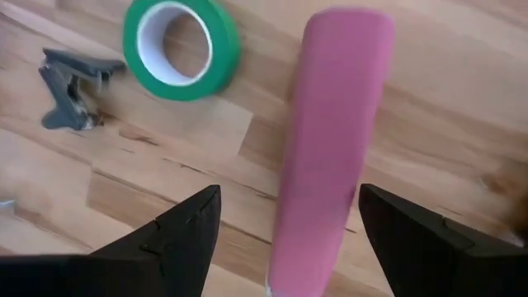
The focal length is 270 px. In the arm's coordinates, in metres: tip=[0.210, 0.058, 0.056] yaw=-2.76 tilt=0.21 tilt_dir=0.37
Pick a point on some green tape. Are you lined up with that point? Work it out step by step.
Green tape: pixel (181, 49)
Spot straight below the gripper: (297, 183)
Offset right in the image ≈ -0.082 m
Offset up in the image ≈ 0.054 m
Image right, in the arm's axes = (cos(yaw), sin(yaw)) = (cos(-2.76), sin(-2.76)) = (-0.928, -0.372)
Image up, in the arm's axes = (-sin(yaw), cos(yaw)) = (0.372, -0.928)
Move = offset right · image right + offset up · image up = -0.082 · (-0.928, -0.372) + 0.054 · (0.372, -0.928) = (0.096, -0.020) m
New position = tip + move = (0.210, 0.058) + (0.096, -0.020) = (0.306, 0.038) m
Length of the move = √(0.096² + (-0.020)²) = 0.098 m
Lined up (within 0.02 m)? 0.098 ≥ 0.02, so no
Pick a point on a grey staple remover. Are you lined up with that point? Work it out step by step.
Grey staple remover: pixel (70, 86)
Spot straight below the gripper: (297, 183)
Offset right in the image ≈ -0.157 m
Offset up in the image ≈ 0.032 m
Image right, in the arm's axes = (cos(yaw), sin(yaw)) = (cos(-2.76), sin(-2.76)) = (-0.928, -0.372)
Image up, in the arm's axes = (-sin(yaw), cos(yaw)) = (0.372, -0.928)
Move = offset right · image right + offset up · image up = -0.157 · (-0.928, -0.372) + 0.032 · (0.372, -0.928) = (0.158, 0.029) m
New position = tip + move = (0.210, 0.058) + (0.158, 0.029) = (0.368, 0.087) m
Length of the move = √(0.158² + 0.029²) = 0.161 m
Lined up (within 0.02 m)? 0.161 ≥ 0.02, so no
